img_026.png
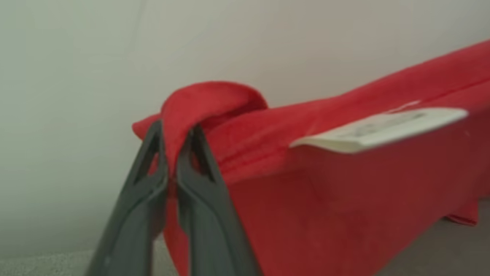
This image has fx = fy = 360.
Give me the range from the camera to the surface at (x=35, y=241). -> Around 0.31 m
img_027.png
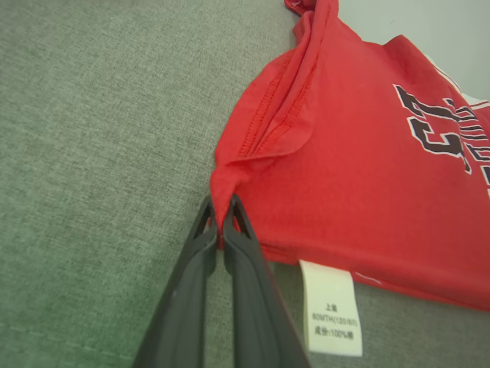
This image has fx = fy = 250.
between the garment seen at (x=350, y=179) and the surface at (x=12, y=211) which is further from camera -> The garment seen at (x=350, y=179)
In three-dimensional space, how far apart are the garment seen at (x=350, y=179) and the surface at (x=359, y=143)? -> Around 0.03 m
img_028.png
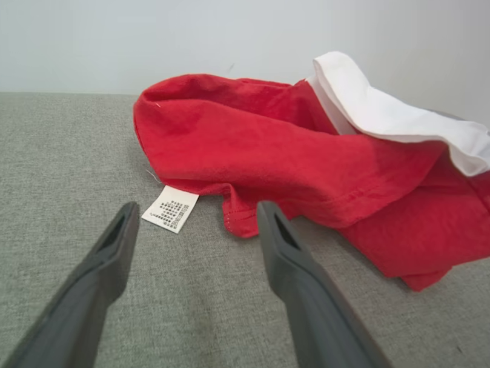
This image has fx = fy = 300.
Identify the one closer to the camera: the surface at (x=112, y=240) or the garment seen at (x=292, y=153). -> The surface at (x=112, y=240)
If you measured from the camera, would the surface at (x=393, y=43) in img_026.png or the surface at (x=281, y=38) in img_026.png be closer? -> The surface at (x=281, y=38) in img_026.png
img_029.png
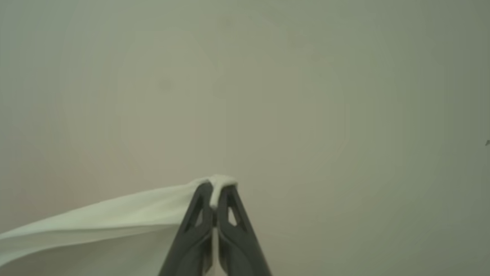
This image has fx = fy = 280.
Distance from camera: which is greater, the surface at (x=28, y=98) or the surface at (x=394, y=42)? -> The surface at (x=394, y=42)
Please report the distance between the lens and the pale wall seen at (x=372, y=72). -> Around 0.30 m
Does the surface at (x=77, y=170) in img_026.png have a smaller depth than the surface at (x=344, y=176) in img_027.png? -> Nope
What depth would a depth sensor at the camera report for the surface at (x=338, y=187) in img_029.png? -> Around 0.29 m
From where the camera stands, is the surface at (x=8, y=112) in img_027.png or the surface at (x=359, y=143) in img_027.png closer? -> The surface at (x=8, y=112) in img_027.png
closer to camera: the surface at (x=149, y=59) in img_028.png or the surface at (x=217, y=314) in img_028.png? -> The surface at (x=217, y=314) in img_028.png
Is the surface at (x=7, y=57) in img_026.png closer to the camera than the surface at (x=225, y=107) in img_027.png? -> Nope
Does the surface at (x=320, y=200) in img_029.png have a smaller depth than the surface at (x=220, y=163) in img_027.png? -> Nope
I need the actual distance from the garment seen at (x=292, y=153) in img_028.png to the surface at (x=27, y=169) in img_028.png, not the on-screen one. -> Around 0.17 m
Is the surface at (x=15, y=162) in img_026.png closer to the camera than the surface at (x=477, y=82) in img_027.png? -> Yep
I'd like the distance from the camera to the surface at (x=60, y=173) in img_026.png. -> Around 0.29 m
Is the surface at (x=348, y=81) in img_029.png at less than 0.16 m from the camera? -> Nope
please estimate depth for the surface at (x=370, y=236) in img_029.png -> Around 0.30 m
